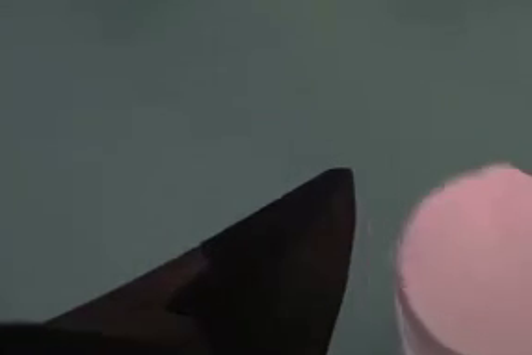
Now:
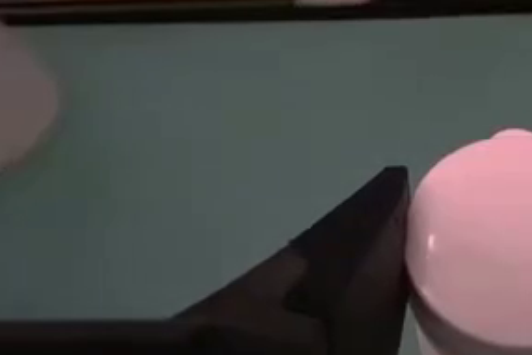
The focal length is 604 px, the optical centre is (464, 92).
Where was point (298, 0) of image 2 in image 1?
out of view
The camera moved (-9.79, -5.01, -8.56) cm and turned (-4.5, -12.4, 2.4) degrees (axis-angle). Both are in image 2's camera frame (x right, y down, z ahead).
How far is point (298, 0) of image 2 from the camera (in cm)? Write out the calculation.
Match in image 1: out of view, so can't triangulate
Depth by eye: about 41.8 cm
